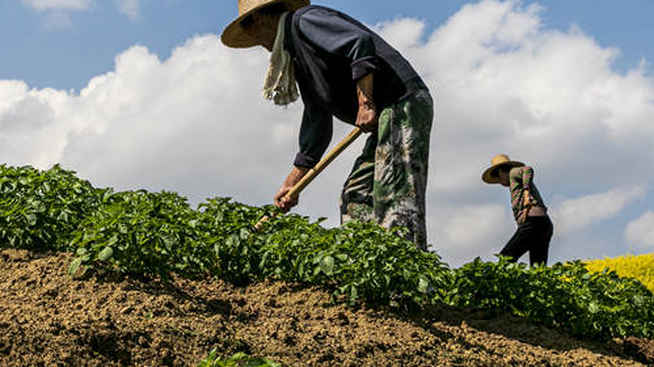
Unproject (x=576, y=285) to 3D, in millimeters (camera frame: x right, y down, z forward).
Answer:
(1675, 687, 5816)

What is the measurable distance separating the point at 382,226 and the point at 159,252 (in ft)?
5.34

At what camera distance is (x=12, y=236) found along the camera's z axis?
188 inches

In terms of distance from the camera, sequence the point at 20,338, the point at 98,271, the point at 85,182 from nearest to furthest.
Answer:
the point at 20,338 < the point at 98,271 < the point at 85,182

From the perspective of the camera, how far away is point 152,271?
14.7 feet

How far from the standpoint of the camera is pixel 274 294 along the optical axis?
4.81m

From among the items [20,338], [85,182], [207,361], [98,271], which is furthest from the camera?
[85,182]

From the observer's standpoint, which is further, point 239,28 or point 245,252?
point 239,28

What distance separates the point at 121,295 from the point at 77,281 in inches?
13.9

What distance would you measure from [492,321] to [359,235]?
1154mm

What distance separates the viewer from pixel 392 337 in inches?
165

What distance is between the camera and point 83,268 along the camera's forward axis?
4.44 m

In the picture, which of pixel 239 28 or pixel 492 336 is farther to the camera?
pixel 239 28

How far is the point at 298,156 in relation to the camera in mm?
5908

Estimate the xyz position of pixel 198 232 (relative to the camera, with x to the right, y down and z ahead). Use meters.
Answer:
(-0.75, 0.29, 4.93)

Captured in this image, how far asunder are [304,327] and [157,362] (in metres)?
1.02

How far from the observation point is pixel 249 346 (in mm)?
3665

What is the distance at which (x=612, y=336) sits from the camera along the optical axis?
19.7 ft

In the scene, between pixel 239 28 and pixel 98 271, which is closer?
pixel 98 271

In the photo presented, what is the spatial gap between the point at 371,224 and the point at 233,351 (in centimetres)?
162

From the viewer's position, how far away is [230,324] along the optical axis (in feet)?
13.1

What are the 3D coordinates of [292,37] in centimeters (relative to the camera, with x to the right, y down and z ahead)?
(-23, -98, 580)

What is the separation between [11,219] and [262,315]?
161 cm
